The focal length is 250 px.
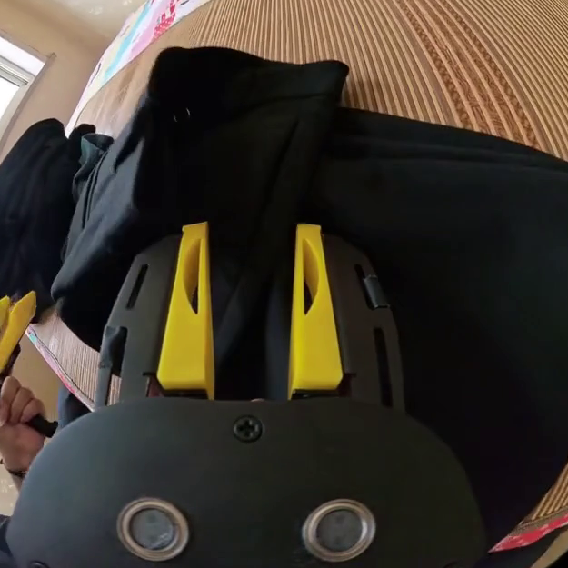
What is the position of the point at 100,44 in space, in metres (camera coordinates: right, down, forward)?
(-1.180, -1.526, 0.871)

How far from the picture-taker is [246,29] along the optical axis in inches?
9.99

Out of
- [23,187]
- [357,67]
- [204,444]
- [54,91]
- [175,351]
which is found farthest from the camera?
[54,91]

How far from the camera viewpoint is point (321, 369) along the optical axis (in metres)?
0.07

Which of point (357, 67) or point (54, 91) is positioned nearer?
point (357, 67)

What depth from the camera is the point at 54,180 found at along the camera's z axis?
1.087ft

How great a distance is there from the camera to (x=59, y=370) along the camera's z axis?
12.98 inches

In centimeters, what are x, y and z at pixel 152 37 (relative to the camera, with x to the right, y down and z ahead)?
(-36.7, -69.9, 43.8)

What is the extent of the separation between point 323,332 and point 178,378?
4.4 centimetres

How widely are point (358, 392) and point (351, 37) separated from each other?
30.5 cm

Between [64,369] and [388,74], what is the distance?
0.59m

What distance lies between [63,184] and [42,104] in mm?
1345

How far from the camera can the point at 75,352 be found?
31.2 centimetres

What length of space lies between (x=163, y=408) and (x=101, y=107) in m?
0.84

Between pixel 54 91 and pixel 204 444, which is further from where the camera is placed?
pixel 54 91

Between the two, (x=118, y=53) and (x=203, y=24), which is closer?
(x=203, y=24)

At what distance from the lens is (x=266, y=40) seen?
23.2cm

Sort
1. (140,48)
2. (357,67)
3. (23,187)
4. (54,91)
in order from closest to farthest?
(357,67) → (23,187) → (140,48) → (54,91)

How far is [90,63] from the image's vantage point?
2.987 ft

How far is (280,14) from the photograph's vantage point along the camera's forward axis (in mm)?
227

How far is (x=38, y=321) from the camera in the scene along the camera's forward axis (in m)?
0.42

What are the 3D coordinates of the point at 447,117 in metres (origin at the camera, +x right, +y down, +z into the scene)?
(0.128, -0.114, 0.143)

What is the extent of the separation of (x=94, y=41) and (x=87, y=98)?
968 millimetres
